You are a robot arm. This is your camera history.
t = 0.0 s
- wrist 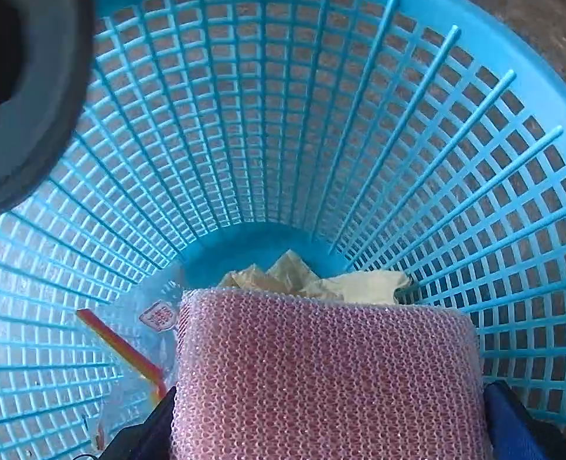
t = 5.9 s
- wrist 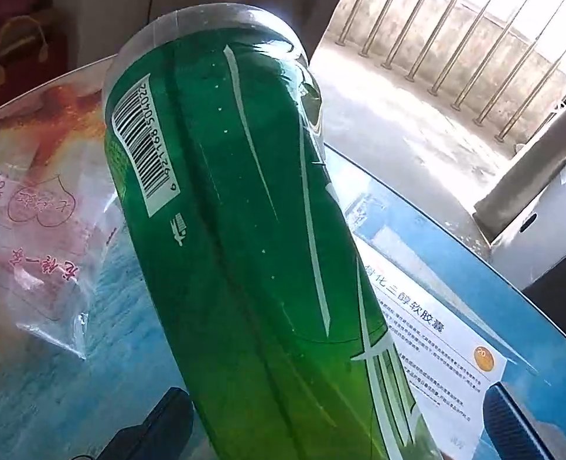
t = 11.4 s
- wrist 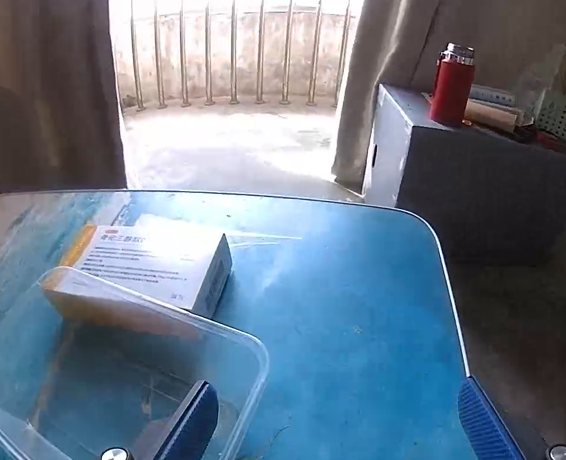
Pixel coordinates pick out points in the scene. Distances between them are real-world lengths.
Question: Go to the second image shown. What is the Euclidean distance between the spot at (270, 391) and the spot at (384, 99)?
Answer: about 1647mm

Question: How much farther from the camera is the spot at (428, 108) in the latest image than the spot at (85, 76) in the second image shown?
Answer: 506mm

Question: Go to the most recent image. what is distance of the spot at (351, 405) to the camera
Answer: about 173mm

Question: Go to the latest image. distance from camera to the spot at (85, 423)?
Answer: about 166mm

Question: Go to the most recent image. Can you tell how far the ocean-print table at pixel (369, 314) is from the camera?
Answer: about 224mm

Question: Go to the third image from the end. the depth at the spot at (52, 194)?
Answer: about 162mm

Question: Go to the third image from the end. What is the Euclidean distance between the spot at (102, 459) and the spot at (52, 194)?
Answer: about 143mm

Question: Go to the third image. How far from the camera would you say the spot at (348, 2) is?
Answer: about 1609mm

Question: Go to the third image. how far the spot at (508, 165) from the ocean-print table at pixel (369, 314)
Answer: about 730mm

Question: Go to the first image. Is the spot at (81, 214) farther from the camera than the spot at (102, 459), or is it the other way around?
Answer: the spot at (81, 214)

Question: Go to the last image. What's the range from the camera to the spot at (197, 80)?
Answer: about 1982mm

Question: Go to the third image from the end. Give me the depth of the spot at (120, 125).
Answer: about 171mm

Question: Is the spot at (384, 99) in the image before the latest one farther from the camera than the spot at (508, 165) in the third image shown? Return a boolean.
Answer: true

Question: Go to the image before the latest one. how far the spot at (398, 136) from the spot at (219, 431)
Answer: about 1394mm

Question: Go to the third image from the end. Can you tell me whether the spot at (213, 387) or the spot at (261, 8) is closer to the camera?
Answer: the spot at (213, 387)

